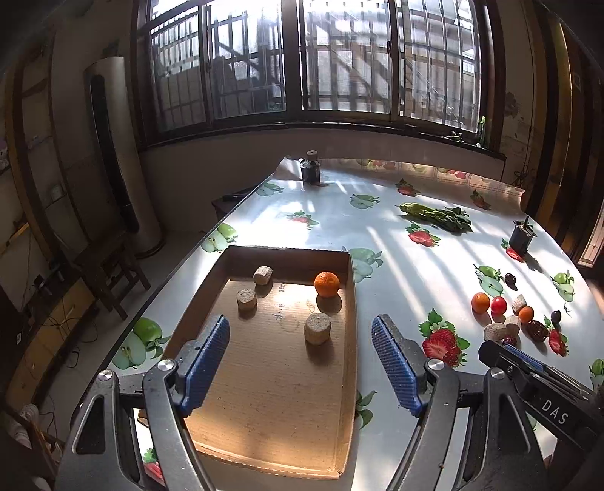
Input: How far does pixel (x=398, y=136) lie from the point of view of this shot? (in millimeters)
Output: 1093 mm
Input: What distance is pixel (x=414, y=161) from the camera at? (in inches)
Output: 45.3 in
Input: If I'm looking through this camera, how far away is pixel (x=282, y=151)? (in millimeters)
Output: 1312 mm
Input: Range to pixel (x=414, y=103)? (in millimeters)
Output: 1059 mm
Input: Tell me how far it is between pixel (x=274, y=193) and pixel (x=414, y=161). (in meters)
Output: 0.969 m
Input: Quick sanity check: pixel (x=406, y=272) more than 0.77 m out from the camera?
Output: No
